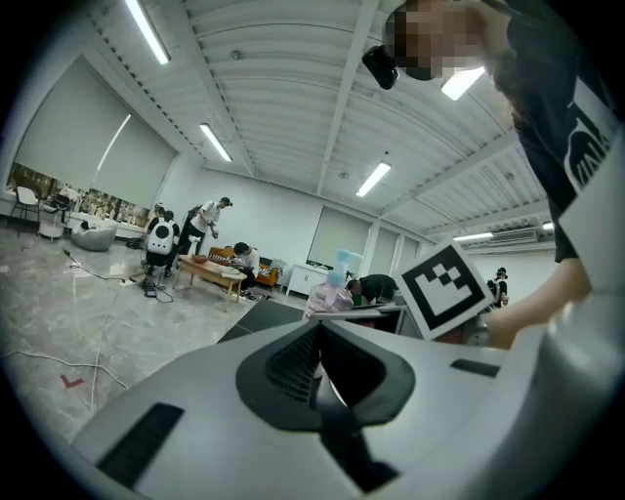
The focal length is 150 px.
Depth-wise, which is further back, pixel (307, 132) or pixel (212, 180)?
pixel (212, 180)
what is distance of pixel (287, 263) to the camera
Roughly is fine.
3.8 m
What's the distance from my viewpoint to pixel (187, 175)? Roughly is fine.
3.1 m
